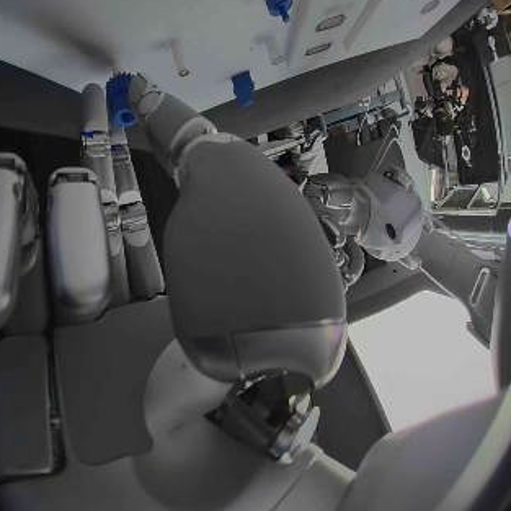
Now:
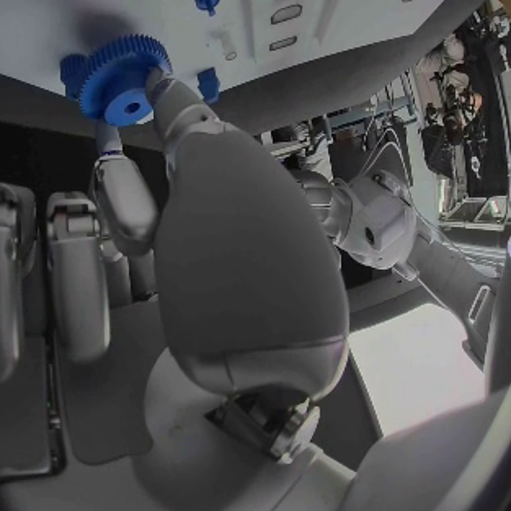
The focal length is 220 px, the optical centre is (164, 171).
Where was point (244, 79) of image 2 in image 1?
[270, 82]
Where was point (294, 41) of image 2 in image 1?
[328, 47]
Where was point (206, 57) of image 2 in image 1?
[248, 61]
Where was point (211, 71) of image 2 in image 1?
[246, 74]
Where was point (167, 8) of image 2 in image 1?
[228, 10]
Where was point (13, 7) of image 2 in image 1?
out of view
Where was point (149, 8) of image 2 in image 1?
[212, 8]
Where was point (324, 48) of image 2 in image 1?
[348, 52]
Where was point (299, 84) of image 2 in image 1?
[313, 85]
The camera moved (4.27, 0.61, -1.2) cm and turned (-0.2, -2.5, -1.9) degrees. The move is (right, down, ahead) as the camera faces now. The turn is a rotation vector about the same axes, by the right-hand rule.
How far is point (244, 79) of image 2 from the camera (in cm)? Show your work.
In image 1: (270, 82)
Lens distortion: too large to triangulate
Depth ≈ 23.4 cm
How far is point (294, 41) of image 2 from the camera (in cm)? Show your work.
In image 1: (328, 47)
Lens distortion: too large to triangulate
Depth ≈ 16.0 cm
